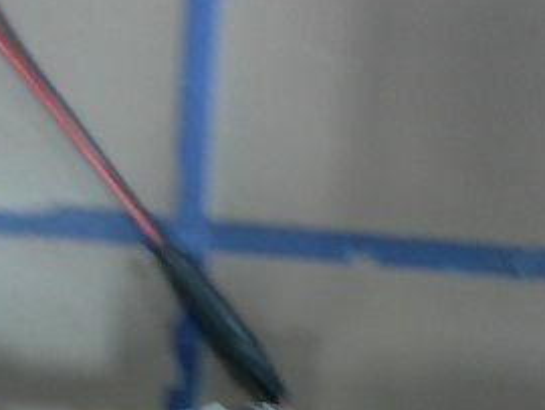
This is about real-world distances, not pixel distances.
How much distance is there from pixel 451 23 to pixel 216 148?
0.261ft

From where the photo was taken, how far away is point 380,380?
0.965 ft

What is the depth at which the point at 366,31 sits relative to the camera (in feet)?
0.94

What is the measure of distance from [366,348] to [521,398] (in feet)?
0.18

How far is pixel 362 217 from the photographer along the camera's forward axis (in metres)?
0.29

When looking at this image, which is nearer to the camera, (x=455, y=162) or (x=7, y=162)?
(x=7, y=162)

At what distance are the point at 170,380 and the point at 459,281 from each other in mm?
95

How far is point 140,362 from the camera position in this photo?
28.1 centimetres

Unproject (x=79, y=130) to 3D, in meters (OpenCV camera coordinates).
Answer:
(-0.056, -0.022, 0.274)

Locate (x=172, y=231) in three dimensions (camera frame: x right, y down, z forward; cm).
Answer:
(-3.0, 0.8, 28.0)

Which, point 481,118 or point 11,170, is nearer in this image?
point 11,170

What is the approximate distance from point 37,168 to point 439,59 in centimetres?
12.4

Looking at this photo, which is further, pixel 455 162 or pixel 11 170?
pixel 455 162

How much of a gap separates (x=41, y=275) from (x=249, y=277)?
0.06m

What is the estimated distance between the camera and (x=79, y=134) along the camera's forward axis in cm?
27.4

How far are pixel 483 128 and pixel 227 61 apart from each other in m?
0.08

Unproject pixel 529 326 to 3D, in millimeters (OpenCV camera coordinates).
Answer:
(82, 39, 302)

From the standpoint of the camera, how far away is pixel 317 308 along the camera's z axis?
0.29 meters

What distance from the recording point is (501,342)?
301 mm

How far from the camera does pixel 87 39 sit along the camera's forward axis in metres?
0.27

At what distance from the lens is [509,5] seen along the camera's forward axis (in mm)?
295
